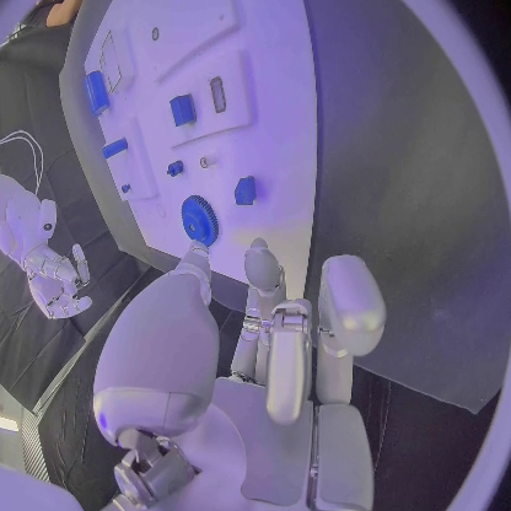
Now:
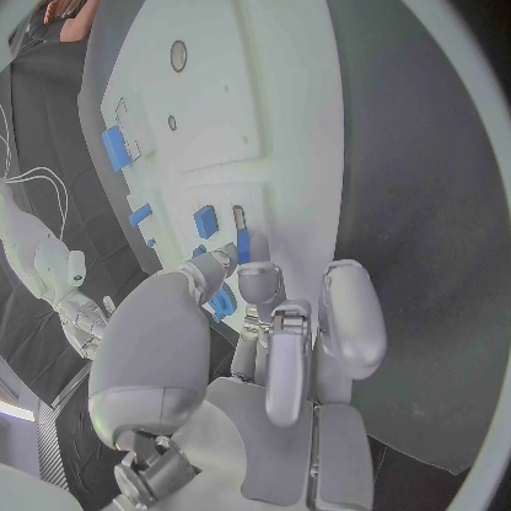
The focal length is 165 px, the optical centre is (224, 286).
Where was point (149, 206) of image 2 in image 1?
[125, 140]
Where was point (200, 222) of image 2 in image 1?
[177, 106]
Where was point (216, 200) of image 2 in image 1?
[194, 86]
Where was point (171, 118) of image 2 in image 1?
[155, 30]
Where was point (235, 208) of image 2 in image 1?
[212, 82]
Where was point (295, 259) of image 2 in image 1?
[277, 120]
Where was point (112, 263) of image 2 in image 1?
[89, 252]
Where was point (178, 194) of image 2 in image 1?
[156, 109]
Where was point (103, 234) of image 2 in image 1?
[80, 220]
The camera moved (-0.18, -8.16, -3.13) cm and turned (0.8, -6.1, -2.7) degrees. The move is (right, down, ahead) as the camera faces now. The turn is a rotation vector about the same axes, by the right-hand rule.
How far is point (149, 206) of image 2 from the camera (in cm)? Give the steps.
Same point in image 1: (125, 140)
Lens distortion: too large to triangulate
Depth by eye ≈ 23.8 cm
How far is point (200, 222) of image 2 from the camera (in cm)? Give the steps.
Same point in image 1: (177, 106)
Lens distortion: too large to triangulate
Depth by eye ≈ 15.0 cm
